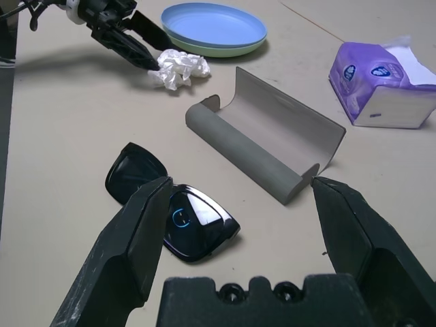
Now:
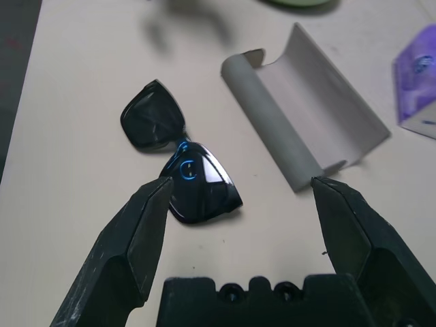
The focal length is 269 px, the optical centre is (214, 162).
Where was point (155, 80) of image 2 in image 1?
[129, 143]
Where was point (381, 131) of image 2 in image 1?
[338, 129]
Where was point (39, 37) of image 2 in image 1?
[14, 135]
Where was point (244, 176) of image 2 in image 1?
[233, 204]
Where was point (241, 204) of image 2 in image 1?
[239, 226]
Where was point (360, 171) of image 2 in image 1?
[335, 171]
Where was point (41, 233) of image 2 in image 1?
[48, 315]
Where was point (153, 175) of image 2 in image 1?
hidden
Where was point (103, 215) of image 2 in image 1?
hidden
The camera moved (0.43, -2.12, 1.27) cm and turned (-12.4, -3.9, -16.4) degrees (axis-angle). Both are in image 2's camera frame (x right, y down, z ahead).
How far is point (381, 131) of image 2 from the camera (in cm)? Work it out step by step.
In image 1: (338, 129)
Lens distortion: small
Without the rotation = (338, 129) rotated by (12.4, 3.9, 16.4) degrees = (379, 109)
Shift in y = 109 - 131 = -22 px
Pixels from centre = 109 - 162 = -53 px
Depth = (focal length × move down - pixels from centre × move ahead) / shift = (269 × (-2.12) - (-53) × 1.27) / (-22) = (-570.28 - (-67.31)) / (-22) = -502.97 / (-22) = 22.9 cm
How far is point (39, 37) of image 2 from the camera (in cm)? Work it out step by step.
In image 1: (14, 135)
Lens distortion: small
Without the rotation = (14, 135) rotated by (12.4, 3.9, 16.4) degrees = (53, 22)
Shift in y = 22 - 37 = -15 px
Pixels from centre = 22 - 162 = -140 px
Depth = (focal length × move down - pixels from centre × move ahead) / shift = (269 × (-2.12) - (-140) × 1.27) / (-15) = (-570.28 - (-177.8)) / (-15) = -392.48 / (-15) = 26.2 cm
